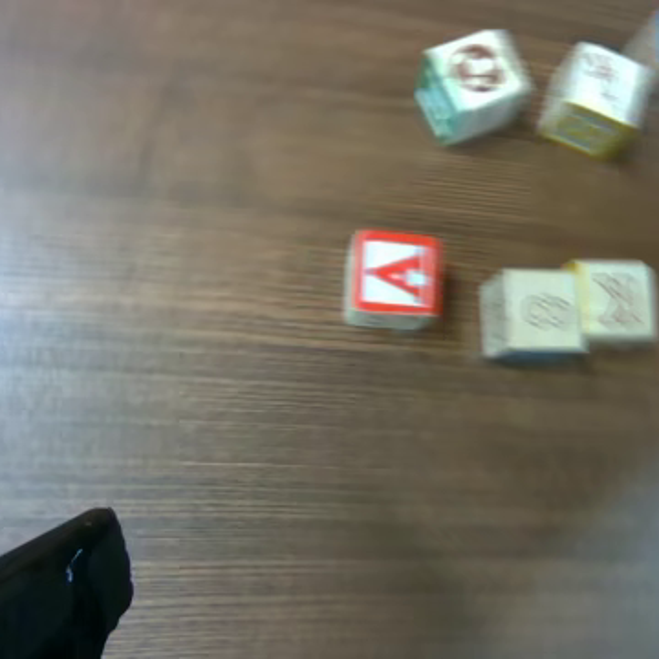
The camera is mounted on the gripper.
Say how far the tool tip is from the red-lettered cube at (390, 277). I need it in inches. 5.0 inches
